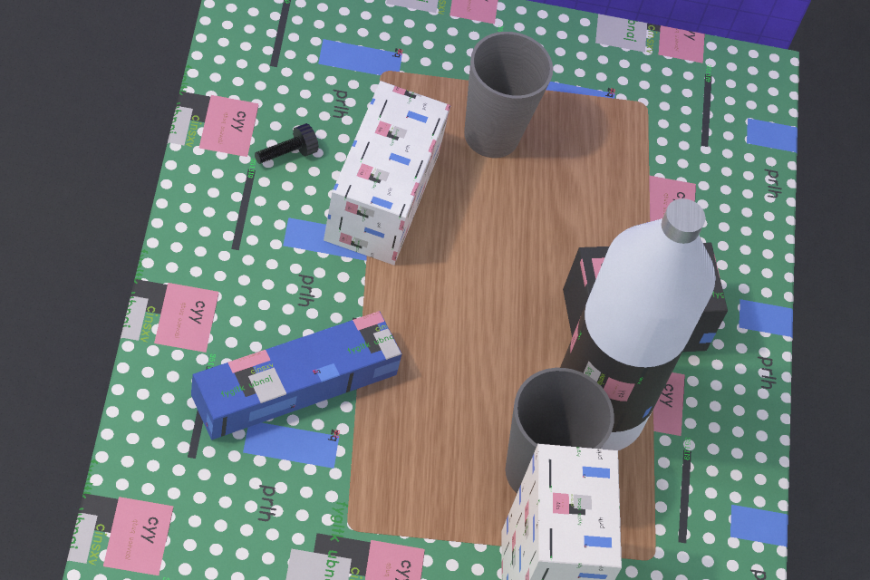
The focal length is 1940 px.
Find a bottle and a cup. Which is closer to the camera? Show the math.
Bottle: pixel (642, 314), depth ≈ 149.8 cm
Cup: pixel (556, 417), depth ≈ 165.2 cm
Compare the depths: 149.8 < 165.2
Closer to the camera: bottle
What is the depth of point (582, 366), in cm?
160.6
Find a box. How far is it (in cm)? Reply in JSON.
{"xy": [565, 517], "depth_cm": 147.2}
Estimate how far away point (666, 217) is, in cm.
145.1
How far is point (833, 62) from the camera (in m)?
2.846
